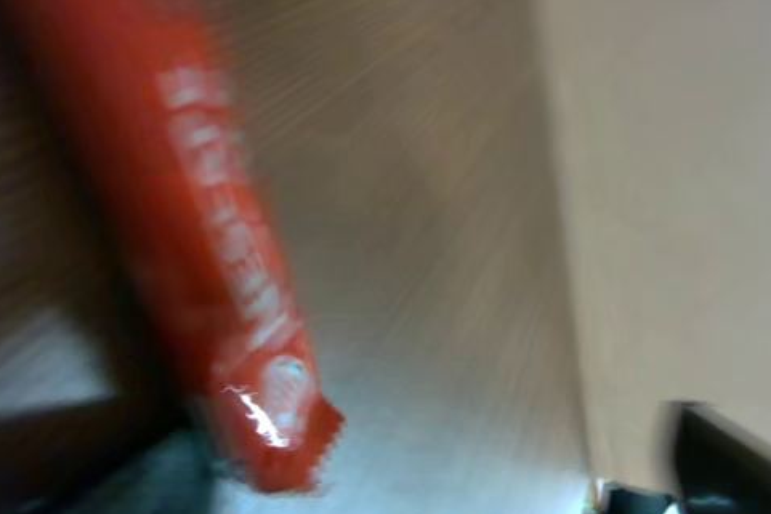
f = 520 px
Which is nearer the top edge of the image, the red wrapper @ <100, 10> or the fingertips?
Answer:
The red wrapper @ <100, 10>
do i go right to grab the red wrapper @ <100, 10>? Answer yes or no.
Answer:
No
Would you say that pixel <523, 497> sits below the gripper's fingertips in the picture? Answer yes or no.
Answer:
Yes
